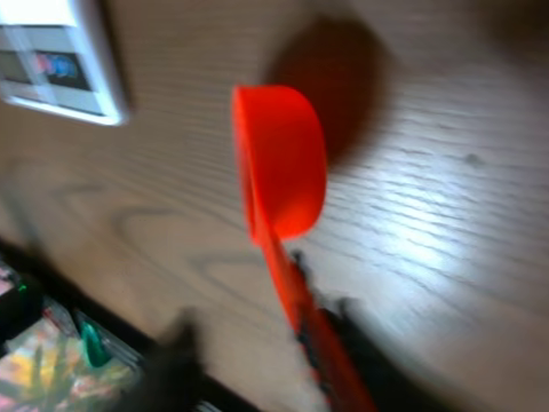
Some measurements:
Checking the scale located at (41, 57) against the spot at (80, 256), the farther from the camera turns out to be the spot at (80, 256).
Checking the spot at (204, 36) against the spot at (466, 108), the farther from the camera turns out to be the spot at (204, 36).
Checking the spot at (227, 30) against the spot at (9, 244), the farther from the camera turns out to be the spot at (9, 244).
